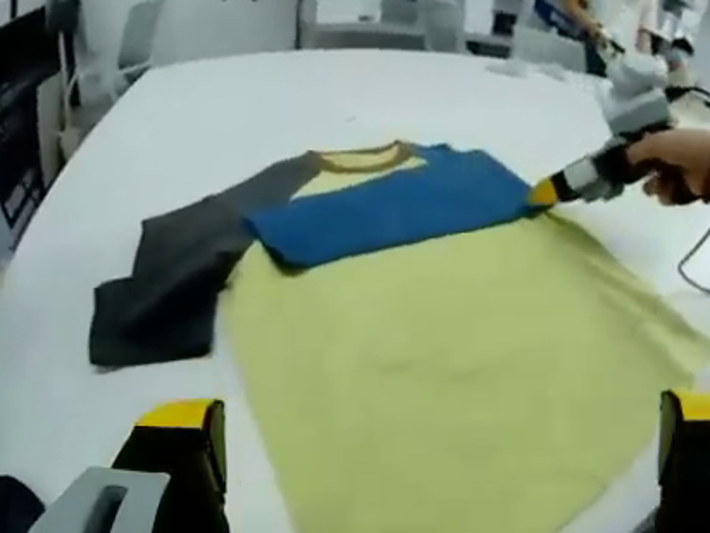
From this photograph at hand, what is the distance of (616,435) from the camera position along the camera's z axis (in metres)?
0.179

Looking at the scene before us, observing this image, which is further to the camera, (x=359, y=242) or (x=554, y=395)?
(x=359, y=242)

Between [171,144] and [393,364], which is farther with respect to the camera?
[171,144]

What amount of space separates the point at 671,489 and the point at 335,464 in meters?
0.168

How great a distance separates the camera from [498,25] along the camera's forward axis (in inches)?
92.07

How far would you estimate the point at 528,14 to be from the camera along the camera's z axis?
1924 mm

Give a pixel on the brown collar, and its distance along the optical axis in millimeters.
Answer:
(359, 157), 432 millimeters

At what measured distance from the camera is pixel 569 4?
47.42 inches

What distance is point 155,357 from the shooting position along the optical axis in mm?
228

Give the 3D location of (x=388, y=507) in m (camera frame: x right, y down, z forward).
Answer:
(0.010, 0.129, 0.166)

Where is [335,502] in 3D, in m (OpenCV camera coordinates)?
(-0.018, 0.126, 0.168)

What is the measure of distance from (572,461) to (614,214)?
33.9 centimetres

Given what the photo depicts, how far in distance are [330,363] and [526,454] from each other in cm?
13.5

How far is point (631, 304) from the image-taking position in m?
0.263

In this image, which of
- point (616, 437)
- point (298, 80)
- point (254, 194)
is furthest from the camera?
point (298, 80)

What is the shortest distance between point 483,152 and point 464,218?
17.4 centimetres

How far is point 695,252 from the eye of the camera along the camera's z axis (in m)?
0.319

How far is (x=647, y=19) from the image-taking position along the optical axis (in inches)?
40.70

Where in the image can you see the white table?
[73,388]
